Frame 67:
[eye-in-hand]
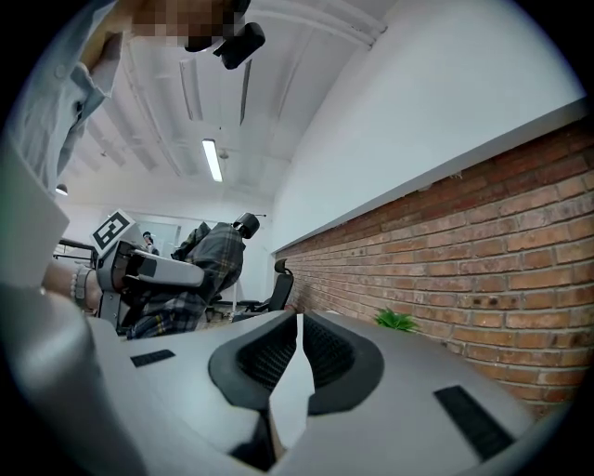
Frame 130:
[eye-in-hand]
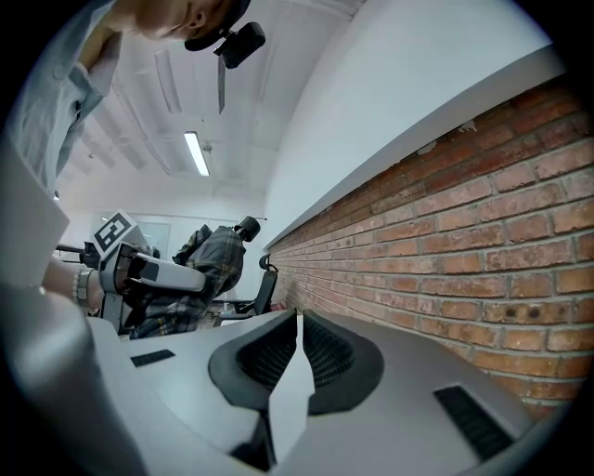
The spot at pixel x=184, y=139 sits 2.085 meters from the camera.
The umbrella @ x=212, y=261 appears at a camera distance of 0.160 meters.
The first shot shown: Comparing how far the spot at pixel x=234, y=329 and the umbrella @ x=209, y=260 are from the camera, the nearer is the spot at pixel x=234, y=329.
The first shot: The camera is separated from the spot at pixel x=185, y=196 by 3.564 meters.
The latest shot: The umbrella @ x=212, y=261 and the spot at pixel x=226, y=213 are 4.167 meters apart.
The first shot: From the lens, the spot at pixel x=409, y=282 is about 0.533 meters away.
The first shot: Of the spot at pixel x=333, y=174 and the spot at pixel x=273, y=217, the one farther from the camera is the spot at pixel x=273, y=217.
